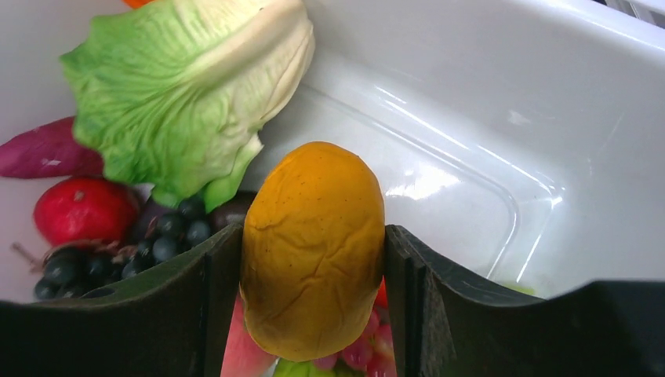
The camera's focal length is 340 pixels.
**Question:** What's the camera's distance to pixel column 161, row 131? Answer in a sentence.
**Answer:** From the lens, pixel column 161, row 131 is about 21.6 centimetres away.

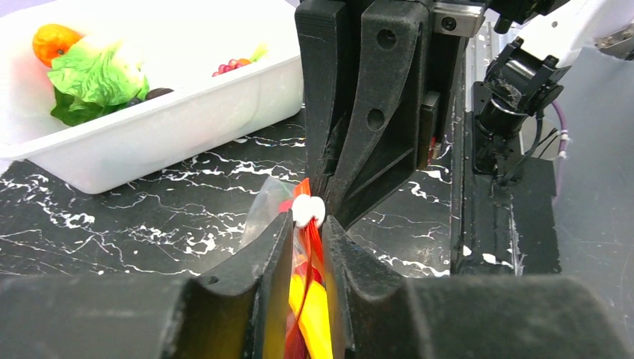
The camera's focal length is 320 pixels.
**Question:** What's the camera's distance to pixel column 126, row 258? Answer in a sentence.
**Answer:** From the lens, pixel column 126, row 258 is about 43.4 centimetres away.

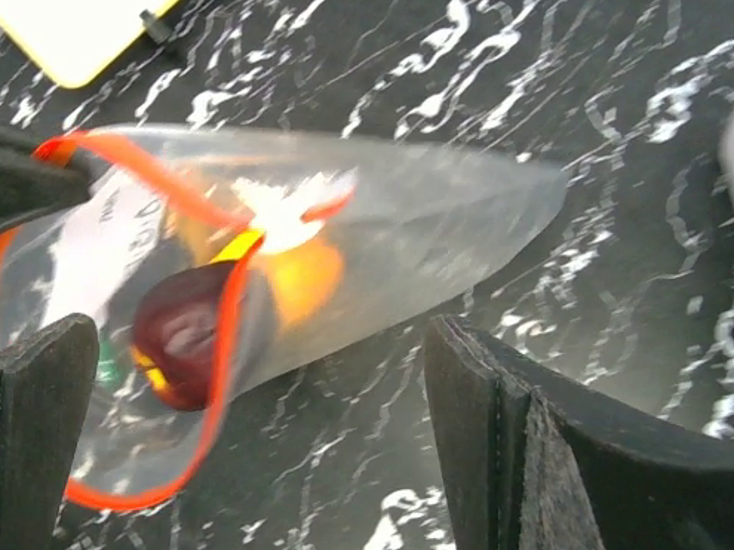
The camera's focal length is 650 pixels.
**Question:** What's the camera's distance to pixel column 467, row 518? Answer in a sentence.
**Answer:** From the lens, pixel column 467, row 518 is about 11.9 centimetres away.

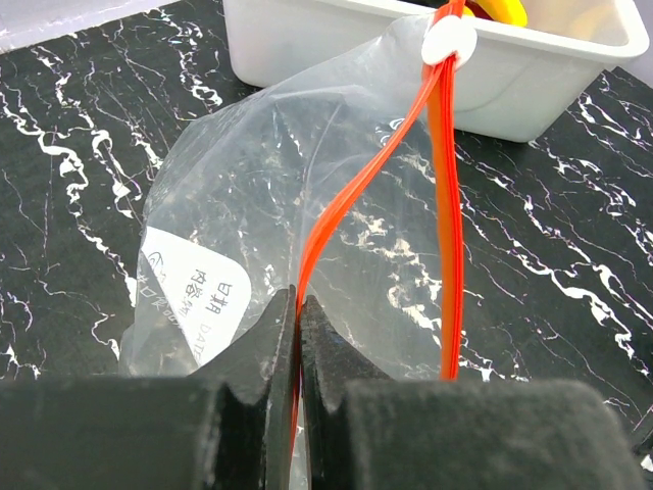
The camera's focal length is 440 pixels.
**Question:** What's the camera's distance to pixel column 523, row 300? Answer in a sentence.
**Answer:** From the lens, pixel column 523, row 300 is about 42.4 centimetres away.

